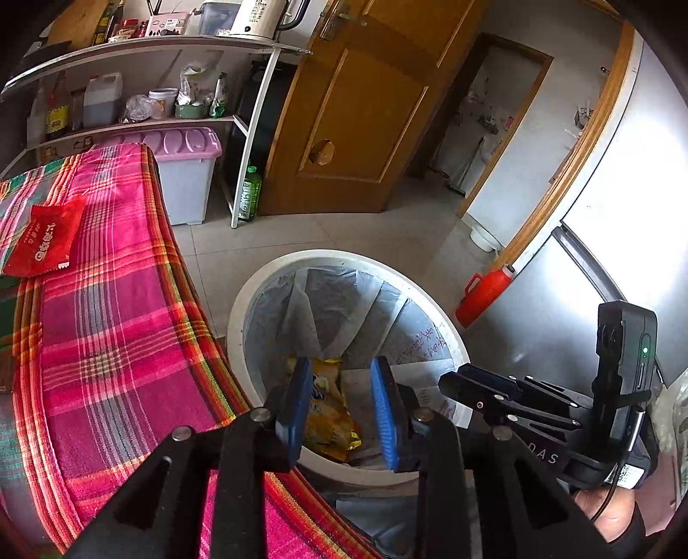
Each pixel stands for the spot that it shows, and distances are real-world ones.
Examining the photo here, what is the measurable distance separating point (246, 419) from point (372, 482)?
0.404ft

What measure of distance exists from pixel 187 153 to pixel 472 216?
2268 millimetres

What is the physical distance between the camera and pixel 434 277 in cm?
130.5

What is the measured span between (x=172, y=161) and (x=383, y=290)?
801mm

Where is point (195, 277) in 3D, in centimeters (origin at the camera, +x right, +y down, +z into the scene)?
(-46.8, -5.9, 76.9)

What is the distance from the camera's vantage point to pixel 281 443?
0.07 metres

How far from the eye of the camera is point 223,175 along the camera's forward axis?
109.7 cm

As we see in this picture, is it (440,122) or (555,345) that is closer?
(555,345)

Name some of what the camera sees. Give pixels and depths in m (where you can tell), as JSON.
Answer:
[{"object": "pink-lidded storage box", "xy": [185, 176], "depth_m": 0.723}, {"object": "wooden door", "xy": [356, 108], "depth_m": 0.900}, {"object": "fridge", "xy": [623, 207]}, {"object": "white trash bin", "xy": [241, 310], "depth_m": 0.199}, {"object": "red thermos", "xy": [481, 297], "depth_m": 0.958}, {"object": "table", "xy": [112, 336]}]

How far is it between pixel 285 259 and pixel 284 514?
0.22 meters

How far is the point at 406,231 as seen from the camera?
1.55 m

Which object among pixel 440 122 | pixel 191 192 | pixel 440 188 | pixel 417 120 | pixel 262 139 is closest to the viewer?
pixel 191 192

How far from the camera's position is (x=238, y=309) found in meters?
0.20

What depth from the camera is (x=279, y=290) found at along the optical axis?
10.45 inches

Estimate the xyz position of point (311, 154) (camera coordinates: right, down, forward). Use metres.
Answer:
(-0.118, -0.589, 0.988)

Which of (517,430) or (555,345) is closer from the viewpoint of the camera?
(517,430)

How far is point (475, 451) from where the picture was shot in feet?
0.21

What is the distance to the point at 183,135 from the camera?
0.76m
